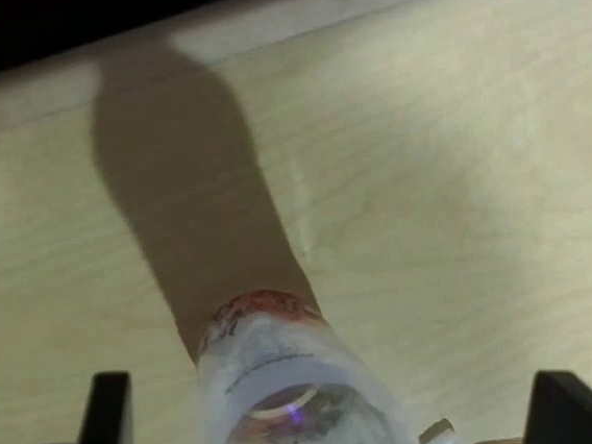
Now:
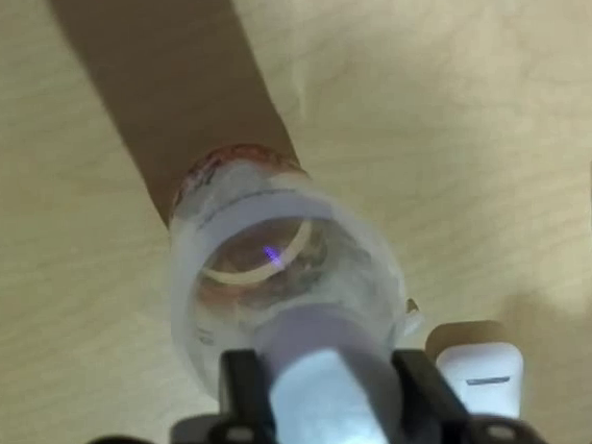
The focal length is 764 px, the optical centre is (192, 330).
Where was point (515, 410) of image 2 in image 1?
out of view
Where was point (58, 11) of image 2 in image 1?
[101, 173]
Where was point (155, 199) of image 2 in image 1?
[184, 337]
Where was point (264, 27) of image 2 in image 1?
[286, 176]
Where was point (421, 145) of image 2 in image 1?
[443, 273]
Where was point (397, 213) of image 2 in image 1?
[424, 336]
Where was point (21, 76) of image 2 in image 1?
[69, 230]
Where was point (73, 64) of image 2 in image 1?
[115, 217]
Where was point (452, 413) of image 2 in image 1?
on the gripper
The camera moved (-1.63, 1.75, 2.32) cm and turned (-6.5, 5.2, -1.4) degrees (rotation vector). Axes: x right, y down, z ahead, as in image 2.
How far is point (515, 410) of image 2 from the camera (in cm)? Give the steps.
Same point in image 1: out of view, so can't triangulate
Depth by eye ≈ 37.4 cm
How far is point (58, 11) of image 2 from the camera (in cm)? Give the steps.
Same point in image 1: (101, 173)
Lens distortion: small
Without the rotation = (101, 173) rotated by (6.5, -5.2, 1.4) degrees = (31, 74)
Disparity in y = 74 - 11 = 63 px
Pixels from centre = 74 - 330 = -256 px
Depth = (focal length × move down - pixels from centre × move ahead) / disparity = (764 × 1.75 - (-256) × 2.32) / 63 = (1337 - (-593.92)) / 63 = 1930.92 / 63 = 30.6 cm
